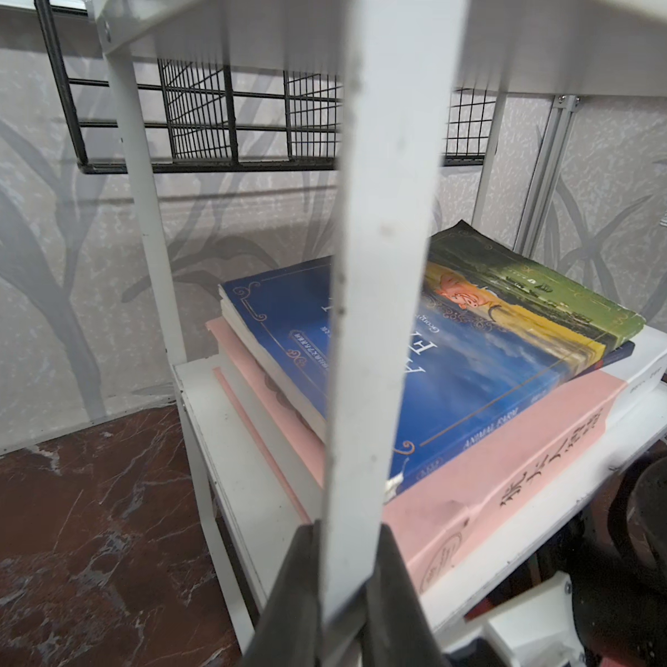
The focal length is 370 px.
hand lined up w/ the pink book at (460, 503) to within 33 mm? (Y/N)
N.

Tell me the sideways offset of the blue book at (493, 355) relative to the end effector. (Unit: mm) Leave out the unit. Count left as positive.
-76

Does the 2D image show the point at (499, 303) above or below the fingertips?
Above.

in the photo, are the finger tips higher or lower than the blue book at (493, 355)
Lower.

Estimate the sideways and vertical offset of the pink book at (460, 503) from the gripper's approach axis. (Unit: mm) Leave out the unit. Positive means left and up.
-43, -24

